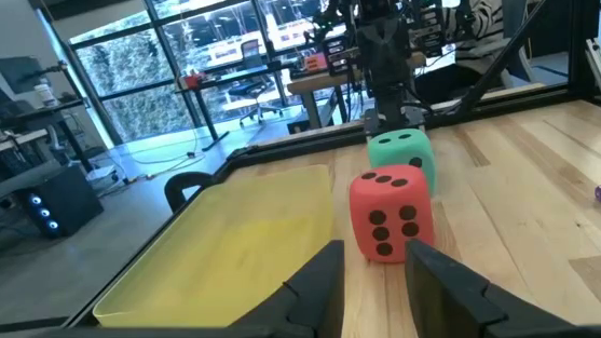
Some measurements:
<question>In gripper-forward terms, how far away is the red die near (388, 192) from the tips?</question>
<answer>21.7 centimeters</answer>
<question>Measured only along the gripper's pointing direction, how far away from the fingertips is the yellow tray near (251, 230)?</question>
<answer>35.6 centimeters</answer>
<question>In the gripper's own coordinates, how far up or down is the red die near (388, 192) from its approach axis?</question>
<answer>5.9 centimeters down</answer>
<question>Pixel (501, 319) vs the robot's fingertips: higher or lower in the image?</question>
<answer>Lower</answer>
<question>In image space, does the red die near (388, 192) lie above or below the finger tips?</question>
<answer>Above</answer>
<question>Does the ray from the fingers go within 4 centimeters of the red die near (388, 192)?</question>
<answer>No</answer>
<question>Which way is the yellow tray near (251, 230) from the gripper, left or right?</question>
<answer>Left</answer>
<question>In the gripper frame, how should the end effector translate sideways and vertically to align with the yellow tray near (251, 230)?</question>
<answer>14.7 centimeters left, 16.7 centimeters down</answer>
